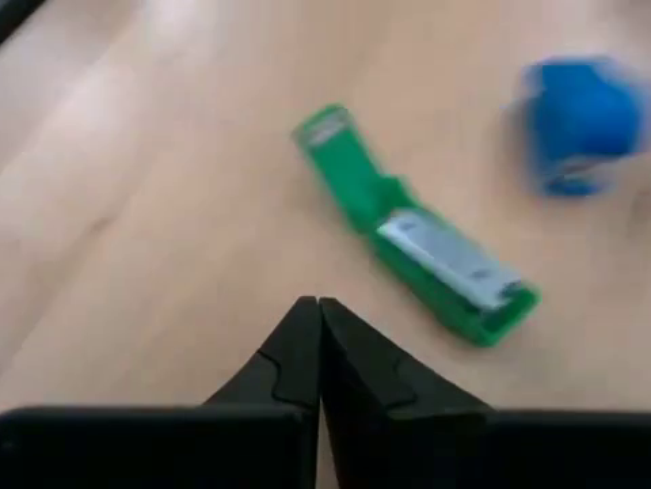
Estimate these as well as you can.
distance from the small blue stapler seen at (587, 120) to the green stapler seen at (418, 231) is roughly 2.0 inches
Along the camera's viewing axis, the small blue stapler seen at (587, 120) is 4.6 inches out.
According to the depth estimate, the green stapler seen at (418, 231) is 4.6 inches from the camera.
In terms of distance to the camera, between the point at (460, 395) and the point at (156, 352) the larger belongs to the point at (156, 352).
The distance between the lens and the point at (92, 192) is 5.1 inches.
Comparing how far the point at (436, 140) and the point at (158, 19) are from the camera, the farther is the point at (158, 19).
